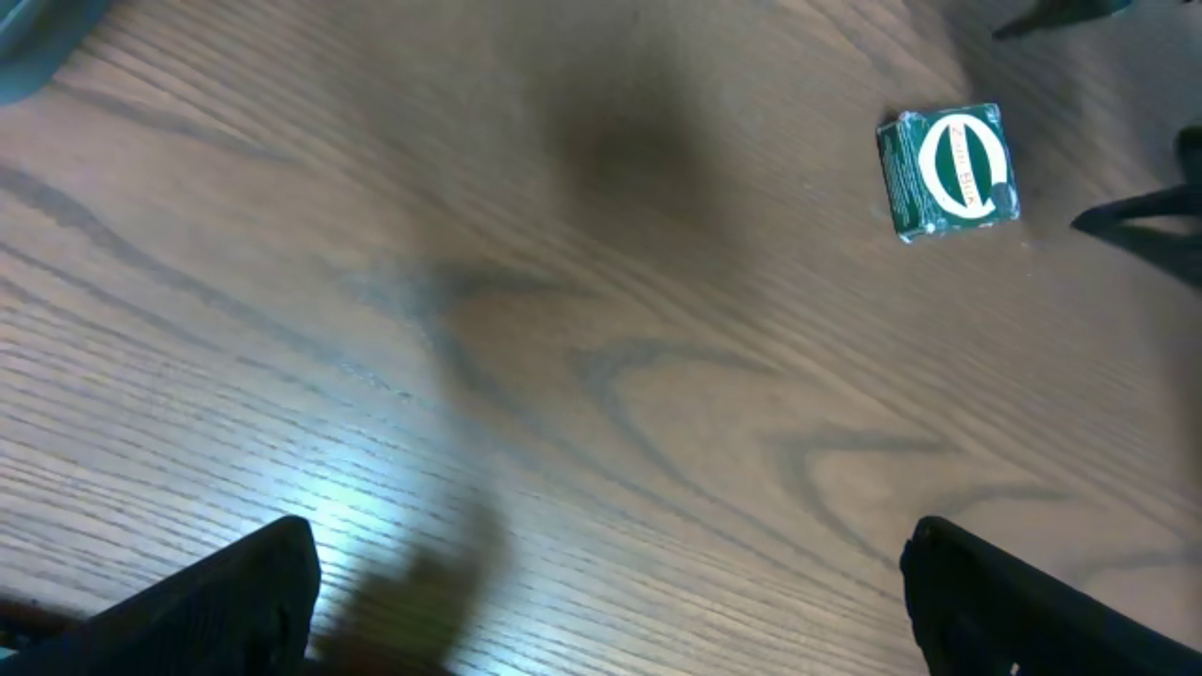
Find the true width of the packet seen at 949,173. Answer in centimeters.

~6.6 centimeters

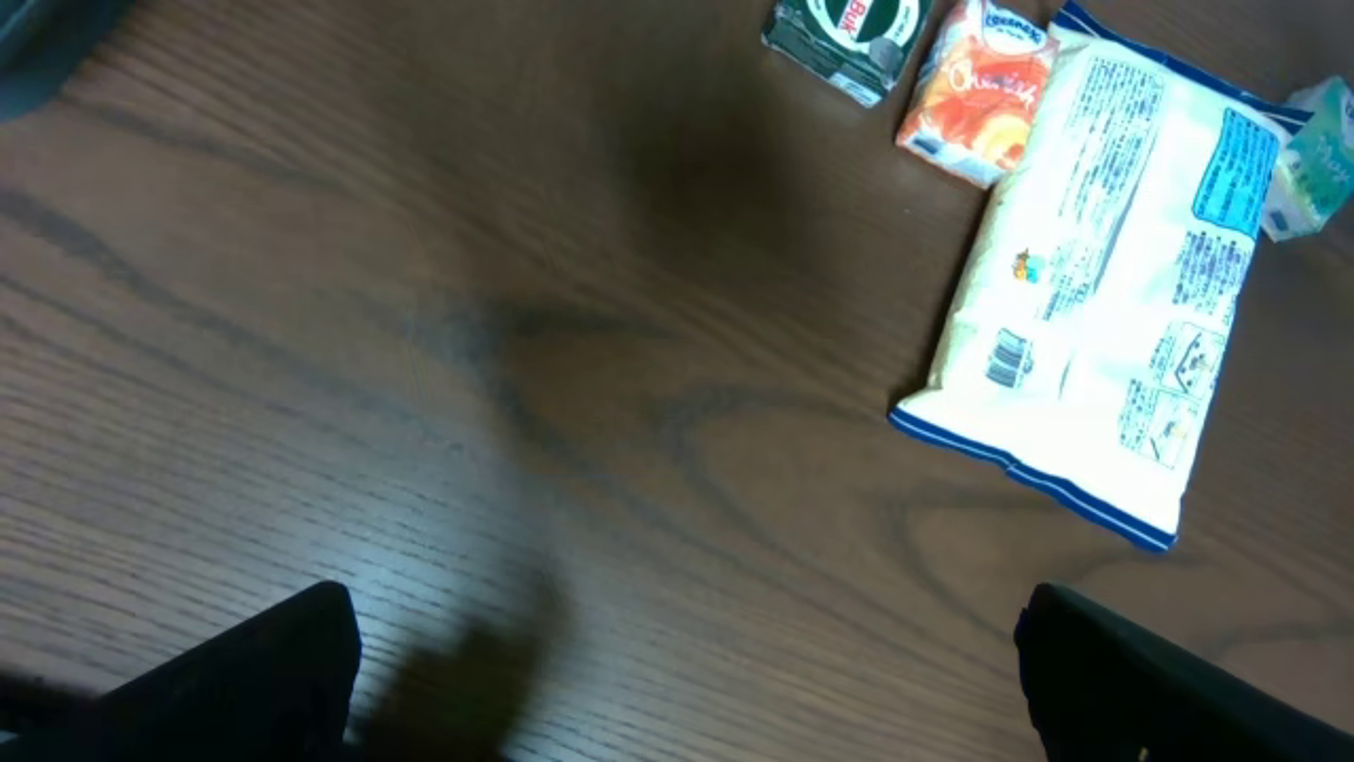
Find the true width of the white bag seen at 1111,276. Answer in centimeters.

~11.6 centimeters

